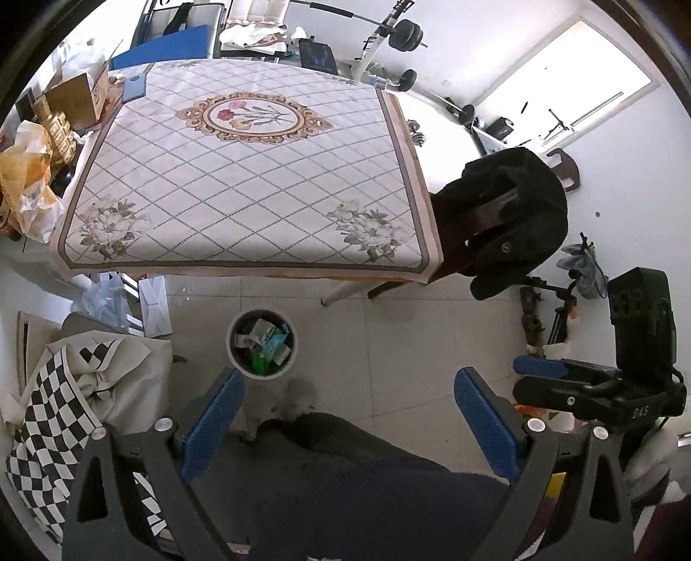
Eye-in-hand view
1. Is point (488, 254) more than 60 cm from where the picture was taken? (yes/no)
Yes
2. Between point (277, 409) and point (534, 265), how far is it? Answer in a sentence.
The Euclidean distance from point (534, 265) to point (277, 409) measures 121.3 cm.
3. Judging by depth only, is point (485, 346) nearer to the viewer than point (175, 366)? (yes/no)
No
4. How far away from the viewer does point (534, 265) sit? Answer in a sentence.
Point (534, 265) sits 87.7 cm from the camera.
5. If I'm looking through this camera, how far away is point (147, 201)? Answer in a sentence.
The distance between the lens and point (147, 201) is 36.8 cm.
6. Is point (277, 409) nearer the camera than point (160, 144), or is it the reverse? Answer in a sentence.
Of point (277, 409) and point (160, 144), the camera is closer to point (160, 144).
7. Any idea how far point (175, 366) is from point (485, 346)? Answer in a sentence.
Taking depth into account, point (175, 366) and point (485, 346) are 177.9 cm apart.
